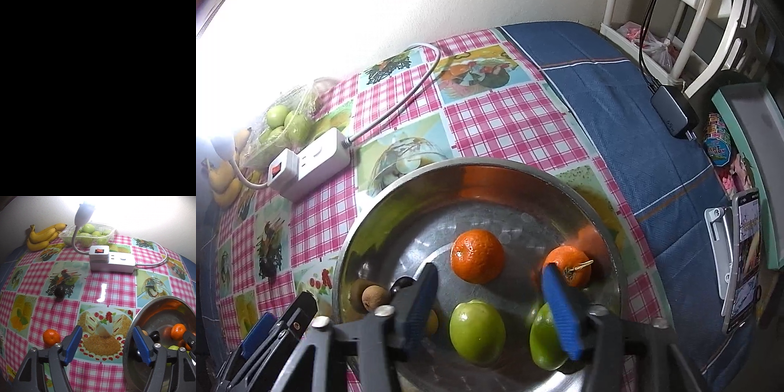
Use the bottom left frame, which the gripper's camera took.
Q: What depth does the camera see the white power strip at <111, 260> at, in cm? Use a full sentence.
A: The distance from the camera to the white power strip at <111, 260> is 21.3 centimetres.
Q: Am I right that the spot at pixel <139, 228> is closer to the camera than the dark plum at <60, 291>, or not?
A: no
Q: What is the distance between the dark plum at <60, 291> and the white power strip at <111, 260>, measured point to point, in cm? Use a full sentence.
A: The vector from the dark plum at <60, 291> to the white power strip at <111, 260> has a length of 13.8 centimetres.
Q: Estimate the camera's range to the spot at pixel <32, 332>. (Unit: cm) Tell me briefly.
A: The spot at pixel <32, 332> sits 16.9 centimetres from the camera.
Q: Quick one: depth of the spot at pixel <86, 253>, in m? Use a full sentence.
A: The estimated depth of the spot at pixel <86, 253> from the camera is 0.211 metres.
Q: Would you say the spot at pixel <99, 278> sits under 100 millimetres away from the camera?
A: no
